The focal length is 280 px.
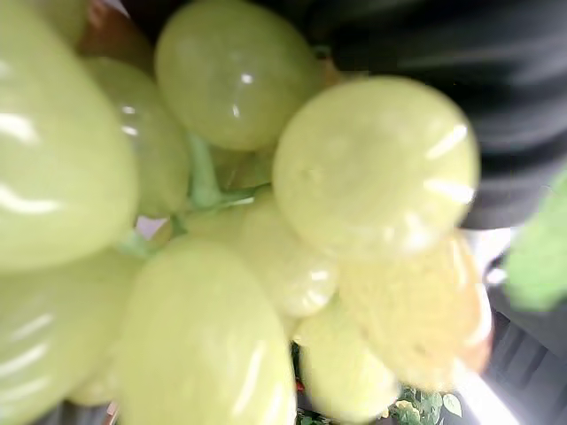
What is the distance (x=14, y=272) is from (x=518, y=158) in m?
0.142

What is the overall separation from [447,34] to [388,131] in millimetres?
31

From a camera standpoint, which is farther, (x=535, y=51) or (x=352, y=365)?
(x=352, y=365)

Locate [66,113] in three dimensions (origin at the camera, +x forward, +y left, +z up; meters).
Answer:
(0.065, 0.053, 0.027)

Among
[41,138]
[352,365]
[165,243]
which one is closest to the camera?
[41,138]

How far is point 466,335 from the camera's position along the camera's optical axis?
80 mm

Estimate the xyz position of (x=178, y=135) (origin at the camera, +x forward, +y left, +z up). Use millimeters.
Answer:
(76, 30, 26)

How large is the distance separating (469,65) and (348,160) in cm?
4.6

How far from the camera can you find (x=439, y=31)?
0.235 ft

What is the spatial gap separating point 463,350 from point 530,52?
0.084 meters

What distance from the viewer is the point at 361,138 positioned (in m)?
0.070

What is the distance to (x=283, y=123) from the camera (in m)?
0.075

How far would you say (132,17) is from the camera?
0.079 metres

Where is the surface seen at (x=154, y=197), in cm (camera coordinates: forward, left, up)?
(8.4, 4.1, 1.0)

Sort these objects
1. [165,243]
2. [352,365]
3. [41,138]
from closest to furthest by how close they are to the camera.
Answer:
[41,138] → [165,243] → [352,365]

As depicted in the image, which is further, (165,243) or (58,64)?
(165,243)

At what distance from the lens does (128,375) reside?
69 mm

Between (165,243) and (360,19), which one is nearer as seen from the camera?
(360,19)

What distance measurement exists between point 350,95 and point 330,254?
1.74 inches

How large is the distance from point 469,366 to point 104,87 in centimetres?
13.4

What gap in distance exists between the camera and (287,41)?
67 mm

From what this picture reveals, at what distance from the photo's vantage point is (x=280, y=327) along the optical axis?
8.4 centimetres

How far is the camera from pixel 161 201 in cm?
8.7
